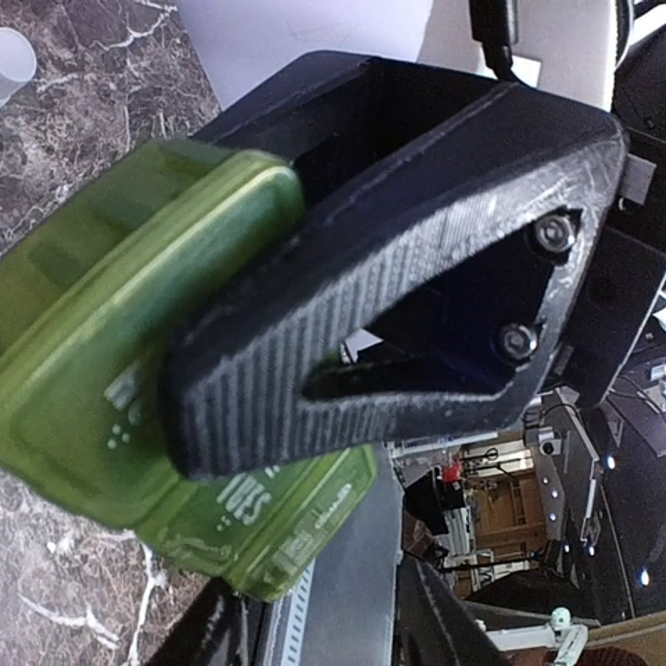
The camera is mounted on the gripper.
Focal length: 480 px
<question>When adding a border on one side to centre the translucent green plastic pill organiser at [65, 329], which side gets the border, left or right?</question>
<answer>left</answer>
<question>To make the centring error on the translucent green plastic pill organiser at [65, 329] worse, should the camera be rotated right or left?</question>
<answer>right</answer>
